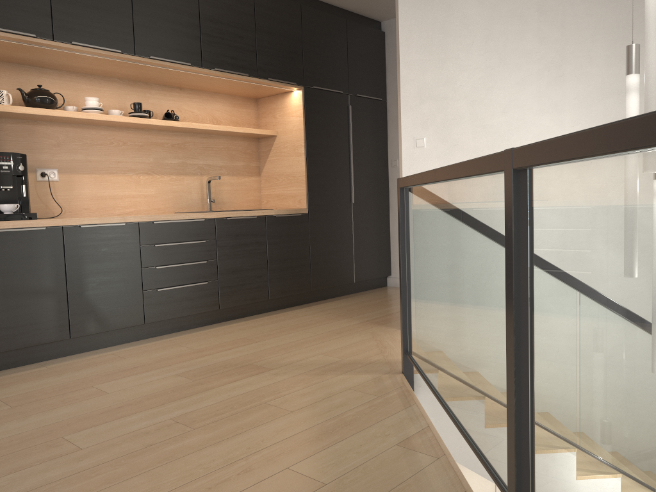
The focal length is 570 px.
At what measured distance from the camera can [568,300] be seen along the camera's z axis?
1.11 metres

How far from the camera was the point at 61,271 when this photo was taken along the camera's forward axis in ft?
11.2

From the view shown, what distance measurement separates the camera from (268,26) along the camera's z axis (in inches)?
181

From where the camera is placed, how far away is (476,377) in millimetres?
1734

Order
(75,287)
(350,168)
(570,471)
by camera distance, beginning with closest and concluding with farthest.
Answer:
1. (570,471)
2. (75,287)
3. (350,168)

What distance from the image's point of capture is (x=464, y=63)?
3.78 m

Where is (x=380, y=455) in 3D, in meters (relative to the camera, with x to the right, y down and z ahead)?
(0.19, 0.74, 1.99)

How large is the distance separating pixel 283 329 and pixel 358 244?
1686 mm

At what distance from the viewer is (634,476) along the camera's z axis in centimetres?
90

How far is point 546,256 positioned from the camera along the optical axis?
1203 millimetres

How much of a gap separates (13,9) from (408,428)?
10.1 ft

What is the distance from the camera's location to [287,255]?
4803mm

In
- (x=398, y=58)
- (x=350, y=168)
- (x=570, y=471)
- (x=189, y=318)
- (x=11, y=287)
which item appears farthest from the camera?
(x=350, y=168)

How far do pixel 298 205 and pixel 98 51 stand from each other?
2.07 metres

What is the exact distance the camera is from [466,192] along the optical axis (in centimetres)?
177

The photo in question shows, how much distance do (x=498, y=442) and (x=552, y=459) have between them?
35cm

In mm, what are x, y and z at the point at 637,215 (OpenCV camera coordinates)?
(474, -47, 871)

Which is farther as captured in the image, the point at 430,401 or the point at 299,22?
the point at 299,22

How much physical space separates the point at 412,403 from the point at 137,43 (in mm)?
2884

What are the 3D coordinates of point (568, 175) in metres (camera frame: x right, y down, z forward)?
(0.46, -0.13, 1.09)

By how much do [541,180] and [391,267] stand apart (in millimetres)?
4715

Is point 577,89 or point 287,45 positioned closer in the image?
point 577,89
